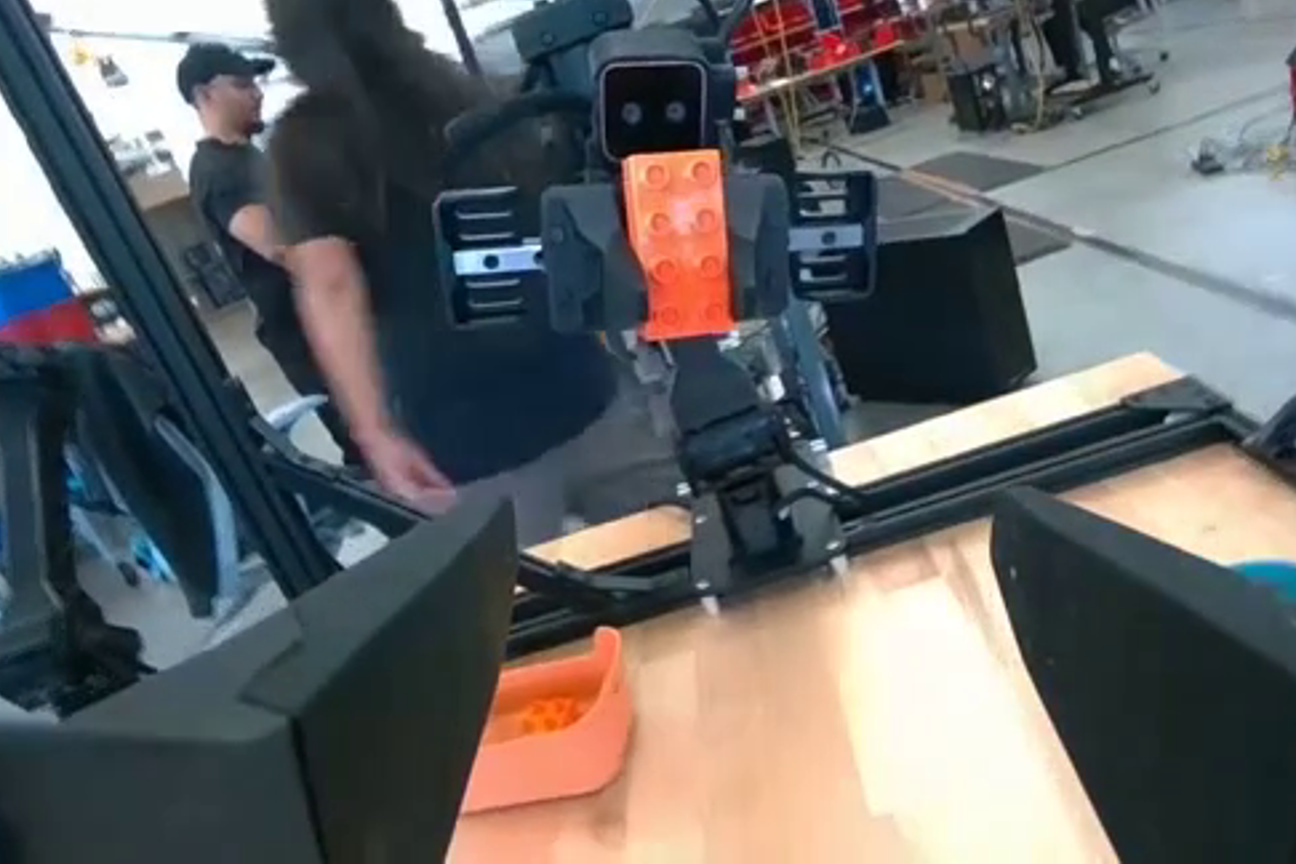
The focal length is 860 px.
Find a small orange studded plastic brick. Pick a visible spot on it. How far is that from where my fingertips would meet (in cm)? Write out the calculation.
Where the fingertips would meet: at (771, 522), depth: about 10.9 cm
Small orange studded plastic brick: at (676, 188), depth: about 31.9 cm
Ahead = object depth - fingertip depth = 31.9 - 10.9 = 21.0 cm
Right of the fingertips: about -1.5 cm
Down from the fingertips: about -8.8 cm
Total distance = sqrt(ahead^2 + right^2 + down^2) = sqrt(21.0^2 + (-1.5)^2 + (-8.8)^2) = 22.8 cm
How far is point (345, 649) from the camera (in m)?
0.06
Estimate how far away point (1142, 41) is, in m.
6.34
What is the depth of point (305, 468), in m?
0.66
